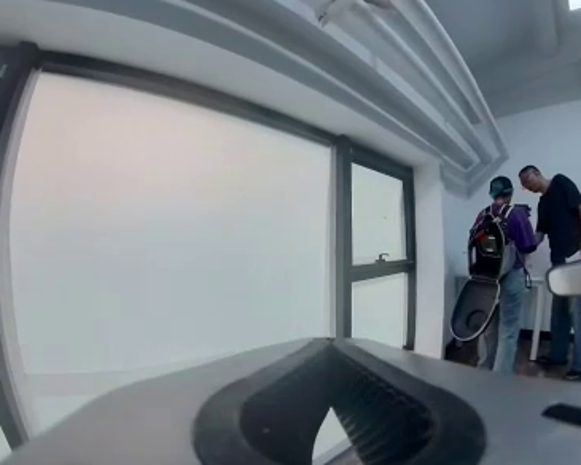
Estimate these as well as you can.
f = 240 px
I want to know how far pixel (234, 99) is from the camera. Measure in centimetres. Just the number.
108.6
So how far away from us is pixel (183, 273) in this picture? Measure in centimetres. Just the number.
99.4
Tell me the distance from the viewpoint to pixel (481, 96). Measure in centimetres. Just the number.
113.0
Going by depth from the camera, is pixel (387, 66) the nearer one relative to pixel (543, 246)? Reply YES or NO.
YES
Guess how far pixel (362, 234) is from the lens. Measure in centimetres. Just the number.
163.2
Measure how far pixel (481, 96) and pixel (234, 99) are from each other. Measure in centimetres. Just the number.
154.4
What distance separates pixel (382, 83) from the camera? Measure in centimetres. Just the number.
121.8
